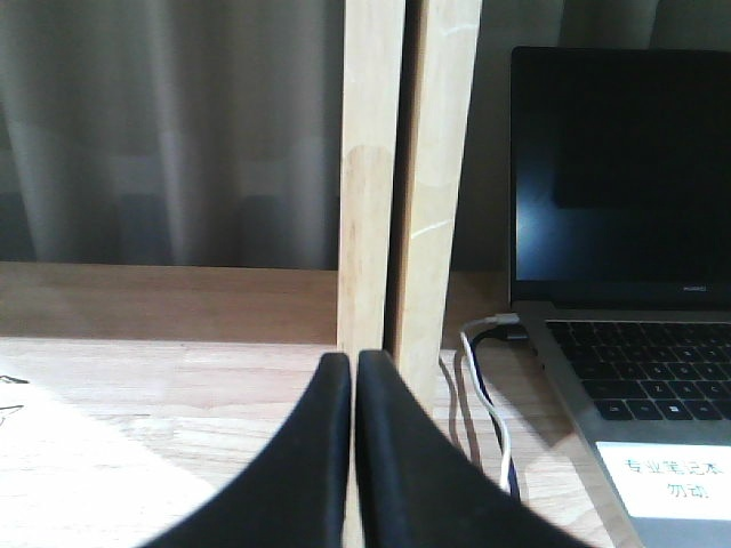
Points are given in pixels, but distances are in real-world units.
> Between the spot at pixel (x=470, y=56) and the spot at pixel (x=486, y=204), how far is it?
15.0 inches.
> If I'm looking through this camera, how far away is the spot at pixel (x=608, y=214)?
18.3 inches.
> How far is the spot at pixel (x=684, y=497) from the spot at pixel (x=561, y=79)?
12.1 inches.
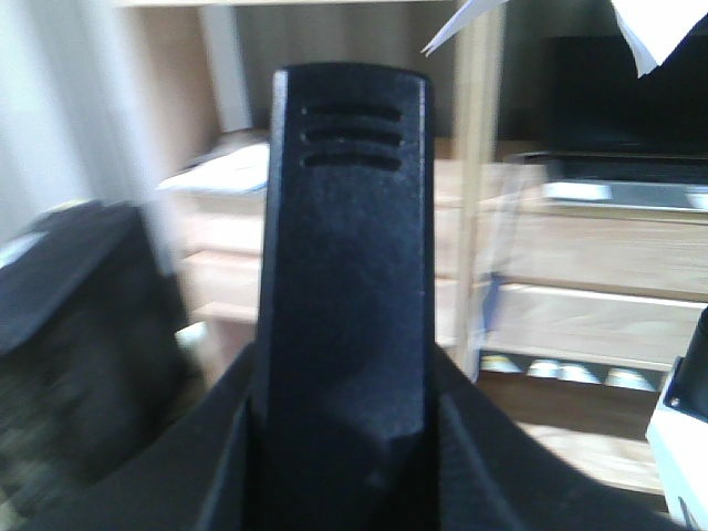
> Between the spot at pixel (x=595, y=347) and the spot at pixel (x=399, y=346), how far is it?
43.2 inches.
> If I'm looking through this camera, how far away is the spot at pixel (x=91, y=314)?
40.9 inches.
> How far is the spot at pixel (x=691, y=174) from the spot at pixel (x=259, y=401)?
42.8 inches.
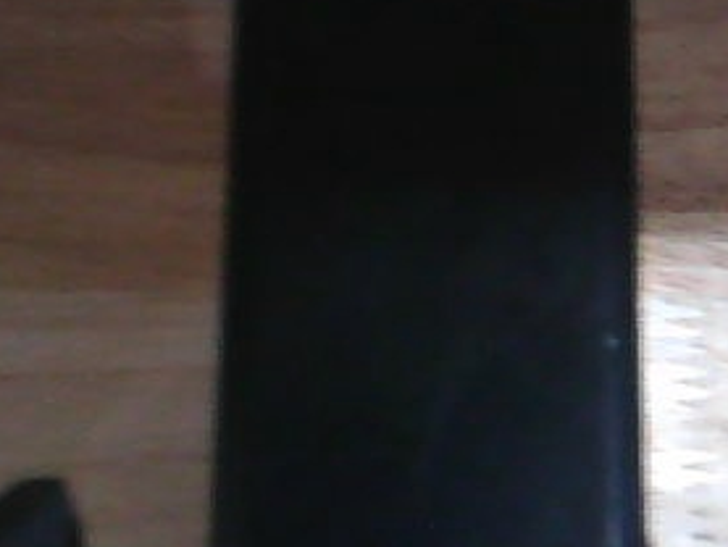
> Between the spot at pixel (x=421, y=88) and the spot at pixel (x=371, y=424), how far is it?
1.3 inches.
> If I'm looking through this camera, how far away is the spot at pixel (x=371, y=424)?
4.2 inches.
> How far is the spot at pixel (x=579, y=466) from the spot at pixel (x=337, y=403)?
0.8 inches.
